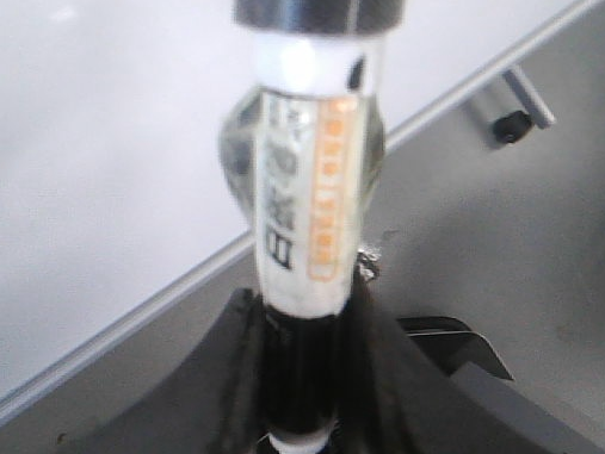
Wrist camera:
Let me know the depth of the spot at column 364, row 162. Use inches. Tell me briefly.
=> The spot at column 364, row 162 is at a depth of 3.7 inches.
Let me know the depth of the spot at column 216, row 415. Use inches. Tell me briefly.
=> The spot at column 216, row 415 is at a depth of 3.0 inches.
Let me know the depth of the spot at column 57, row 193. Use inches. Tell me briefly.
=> The spot at column 57, row 193 is at a depth of 8.4 inches.
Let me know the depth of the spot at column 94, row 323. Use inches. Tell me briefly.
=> The spot at column 94, row 323 is at a depth of 11.2 inches.
